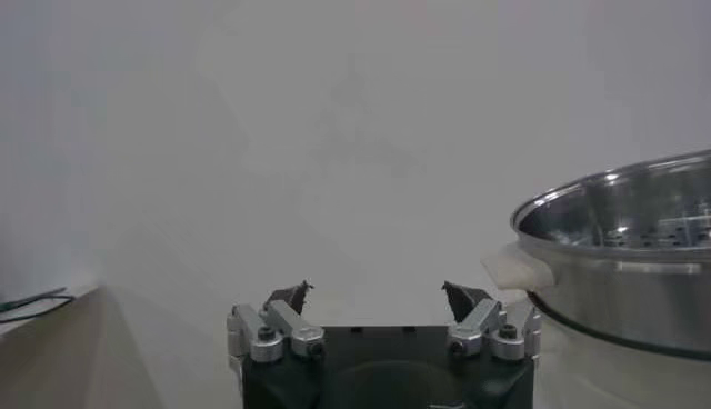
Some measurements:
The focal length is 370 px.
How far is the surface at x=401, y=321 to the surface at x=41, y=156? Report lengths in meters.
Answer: roughly 0.700 meters
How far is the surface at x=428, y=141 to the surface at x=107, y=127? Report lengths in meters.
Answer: roughly 0.550 meters
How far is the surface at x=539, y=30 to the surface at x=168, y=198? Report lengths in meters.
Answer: roughly 0.681 meters
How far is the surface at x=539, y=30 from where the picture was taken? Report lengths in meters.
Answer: Roughly 0.581 meters.
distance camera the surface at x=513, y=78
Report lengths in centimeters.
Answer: Maybe 59.5 centimeters.
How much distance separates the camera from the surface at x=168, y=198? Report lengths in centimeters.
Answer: 63.8 centimeters, roughly.
